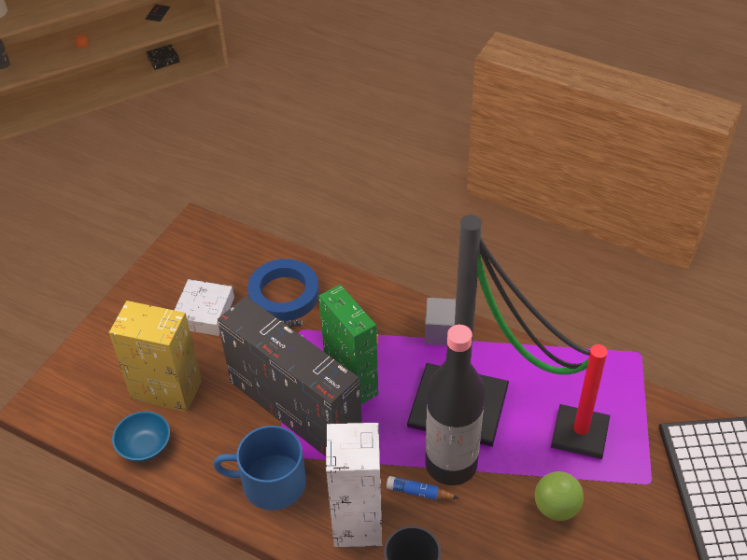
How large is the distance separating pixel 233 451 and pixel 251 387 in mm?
98

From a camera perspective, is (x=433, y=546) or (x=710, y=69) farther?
(x=710, y=69)

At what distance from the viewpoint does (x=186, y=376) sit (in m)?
1.58

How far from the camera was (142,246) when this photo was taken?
3.02 m

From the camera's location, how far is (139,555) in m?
2.40

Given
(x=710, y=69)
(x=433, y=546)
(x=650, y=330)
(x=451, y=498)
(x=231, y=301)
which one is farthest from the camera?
(x=710, y=69)

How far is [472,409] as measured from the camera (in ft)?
4.55

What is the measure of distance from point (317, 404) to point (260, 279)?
1.165 ft

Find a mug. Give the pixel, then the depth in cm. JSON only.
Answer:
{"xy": [268, 463], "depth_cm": 154.8}

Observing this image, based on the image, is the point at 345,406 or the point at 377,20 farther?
the point at 377,20

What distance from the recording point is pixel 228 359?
1.60 meters

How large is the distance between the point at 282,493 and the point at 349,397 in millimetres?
163

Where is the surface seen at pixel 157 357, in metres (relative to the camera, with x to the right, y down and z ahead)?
(-0.308, 0.111, 1.521)

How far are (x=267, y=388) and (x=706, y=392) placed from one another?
58.26 inches

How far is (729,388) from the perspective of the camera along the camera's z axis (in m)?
2.66

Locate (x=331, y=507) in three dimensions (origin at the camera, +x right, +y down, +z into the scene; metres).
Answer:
(-0.054, 0.294, 1.380)

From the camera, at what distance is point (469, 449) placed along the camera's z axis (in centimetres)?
146.0

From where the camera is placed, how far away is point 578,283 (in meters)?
2.90
